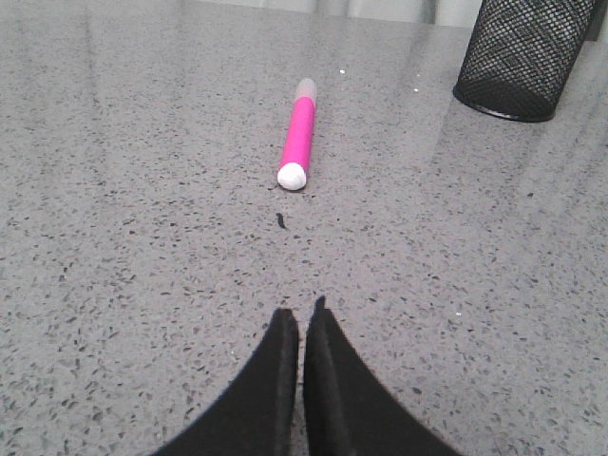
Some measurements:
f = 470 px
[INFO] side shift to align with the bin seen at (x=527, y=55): 16.2 cm to the right.
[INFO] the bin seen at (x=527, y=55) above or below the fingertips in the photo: Above.
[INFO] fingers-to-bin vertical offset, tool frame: 5.6 cm up.
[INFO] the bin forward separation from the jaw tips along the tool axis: 25.1 cm.
